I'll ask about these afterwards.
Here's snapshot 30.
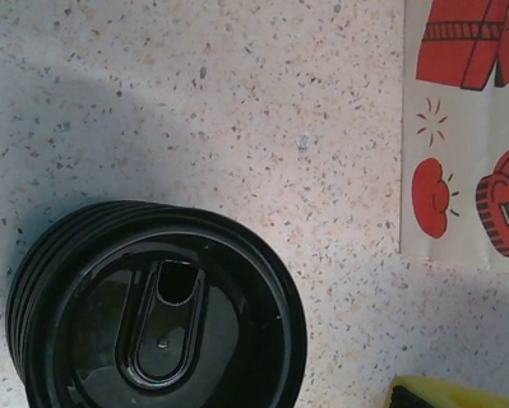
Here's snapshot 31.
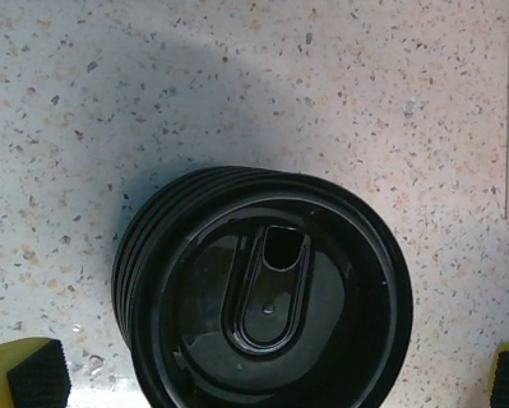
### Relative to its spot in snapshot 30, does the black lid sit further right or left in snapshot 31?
right

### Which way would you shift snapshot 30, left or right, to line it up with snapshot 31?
right

